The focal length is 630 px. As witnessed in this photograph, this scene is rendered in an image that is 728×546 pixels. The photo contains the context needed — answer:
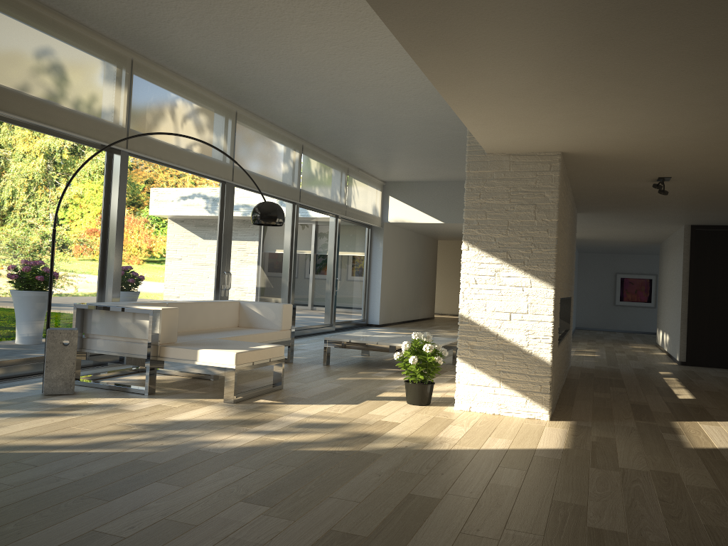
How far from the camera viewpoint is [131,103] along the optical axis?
612cm

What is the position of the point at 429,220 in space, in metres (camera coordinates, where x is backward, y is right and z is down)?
(-12.87, 1.33, -0.90)

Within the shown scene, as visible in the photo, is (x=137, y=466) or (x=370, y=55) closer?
(x=137, y=466)

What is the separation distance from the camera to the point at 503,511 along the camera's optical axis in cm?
265

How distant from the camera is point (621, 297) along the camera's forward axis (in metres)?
15.7

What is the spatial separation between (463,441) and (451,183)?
9394 mm

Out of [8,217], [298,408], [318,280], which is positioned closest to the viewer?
[298,408]

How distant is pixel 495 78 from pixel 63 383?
3653mm

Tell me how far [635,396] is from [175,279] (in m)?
4.85

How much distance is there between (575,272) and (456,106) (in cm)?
1185

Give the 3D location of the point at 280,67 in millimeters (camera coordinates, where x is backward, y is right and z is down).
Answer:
(-6353, -842, -1992)

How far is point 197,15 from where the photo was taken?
5.19 meters

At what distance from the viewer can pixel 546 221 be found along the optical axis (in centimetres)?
461

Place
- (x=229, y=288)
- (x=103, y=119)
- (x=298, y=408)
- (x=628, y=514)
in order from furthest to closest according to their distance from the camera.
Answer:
(x=229, y=288), (x=103, y=119), (x=298, y=408), (x=628, y=514)

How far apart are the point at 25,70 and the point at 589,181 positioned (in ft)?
16.0

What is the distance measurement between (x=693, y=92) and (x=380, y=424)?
2.65 meters

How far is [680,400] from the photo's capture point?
5745mm

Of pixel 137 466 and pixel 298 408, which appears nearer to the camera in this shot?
pixel 137 466

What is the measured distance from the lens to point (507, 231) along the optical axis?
4.70 m

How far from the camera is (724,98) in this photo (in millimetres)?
3187

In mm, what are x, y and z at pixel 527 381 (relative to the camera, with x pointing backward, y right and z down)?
(-4612, 1194, 853)

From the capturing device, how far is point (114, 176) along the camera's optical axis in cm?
606

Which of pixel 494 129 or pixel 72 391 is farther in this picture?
pixel 72 391
